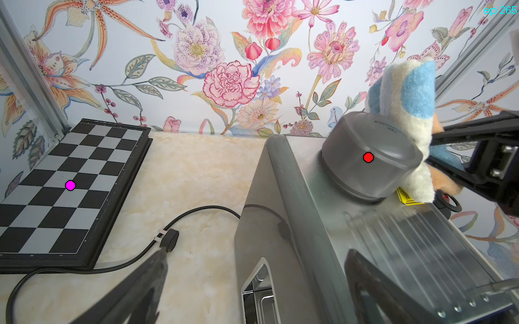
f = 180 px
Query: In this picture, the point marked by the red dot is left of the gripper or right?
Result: Pretty sure it's right.
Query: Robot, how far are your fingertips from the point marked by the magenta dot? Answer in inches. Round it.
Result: 17 inches away.
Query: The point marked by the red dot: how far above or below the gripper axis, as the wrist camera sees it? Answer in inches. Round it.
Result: That's 1 inch up, gripper frame.
